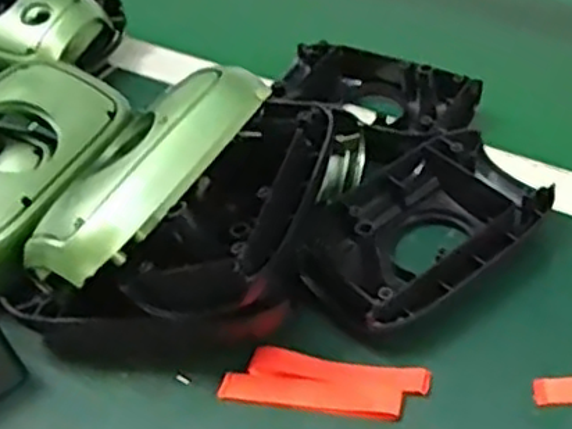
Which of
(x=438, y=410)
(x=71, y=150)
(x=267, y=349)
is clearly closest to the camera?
(x=438, y=410)

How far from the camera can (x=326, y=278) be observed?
0.472 metres

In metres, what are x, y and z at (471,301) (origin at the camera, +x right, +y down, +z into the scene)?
(0.111, 0.053, 0.472)

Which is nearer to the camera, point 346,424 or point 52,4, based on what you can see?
point 346,424

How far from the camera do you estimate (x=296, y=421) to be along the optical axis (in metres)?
0.438

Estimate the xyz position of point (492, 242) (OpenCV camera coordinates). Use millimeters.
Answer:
(123, 17, 467)

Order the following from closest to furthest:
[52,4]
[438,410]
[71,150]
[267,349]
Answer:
1. [438,410]
2. [267,349]
3. [71,150]
4. [52,4]

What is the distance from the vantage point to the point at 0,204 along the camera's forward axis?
19.47 inches

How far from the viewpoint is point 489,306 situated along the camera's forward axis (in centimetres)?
46.8

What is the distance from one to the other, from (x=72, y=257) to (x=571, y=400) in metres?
0.267

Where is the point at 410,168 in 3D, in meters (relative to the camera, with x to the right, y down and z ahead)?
(0.083, -0.030, 0.529)

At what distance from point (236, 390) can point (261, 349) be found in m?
0.027

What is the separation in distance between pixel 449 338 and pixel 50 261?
0.218 m

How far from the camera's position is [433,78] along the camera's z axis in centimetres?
56.1

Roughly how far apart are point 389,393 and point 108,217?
0.173 m

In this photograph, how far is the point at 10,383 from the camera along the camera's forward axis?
0.478 metres

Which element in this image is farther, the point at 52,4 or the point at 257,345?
the point at 52,4

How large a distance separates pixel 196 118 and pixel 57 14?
0.255 m

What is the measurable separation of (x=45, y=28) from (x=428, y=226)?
0.341m

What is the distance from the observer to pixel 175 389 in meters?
0.461

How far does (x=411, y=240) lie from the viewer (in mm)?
512

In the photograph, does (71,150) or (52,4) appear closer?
(71,150)

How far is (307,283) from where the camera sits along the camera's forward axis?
0.472m
